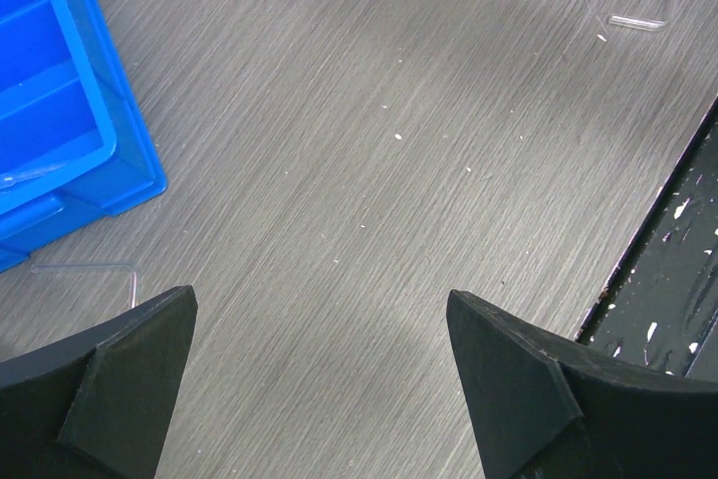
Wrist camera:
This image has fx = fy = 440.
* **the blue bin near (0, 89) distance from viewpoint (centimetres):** 40.2
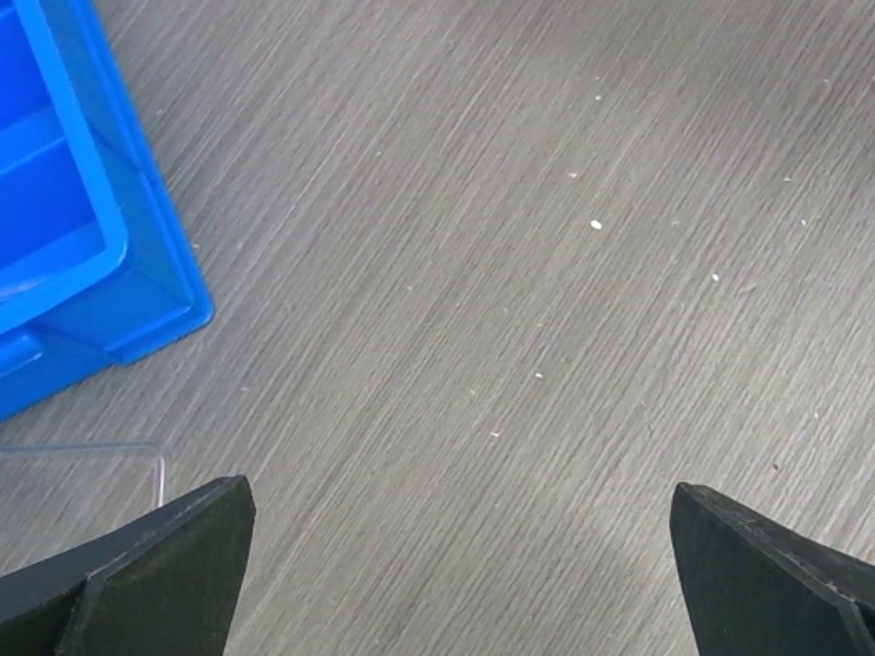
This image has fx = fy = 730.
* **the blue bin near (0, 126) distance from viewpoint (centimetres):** 40.5
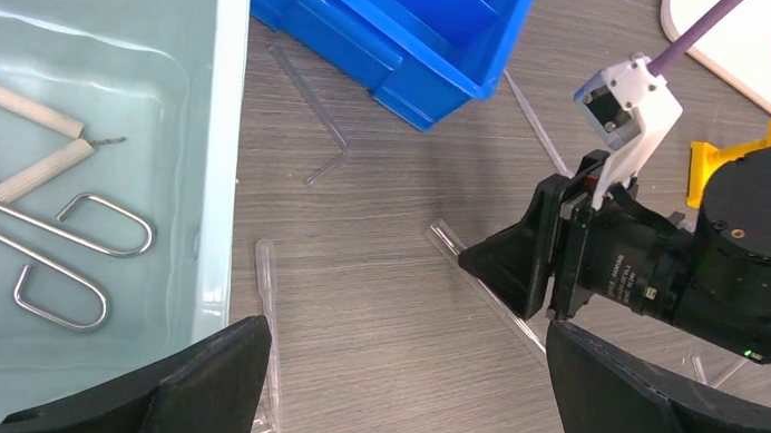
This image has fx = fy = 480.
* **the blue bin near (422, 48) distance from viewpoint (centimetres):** 30.4
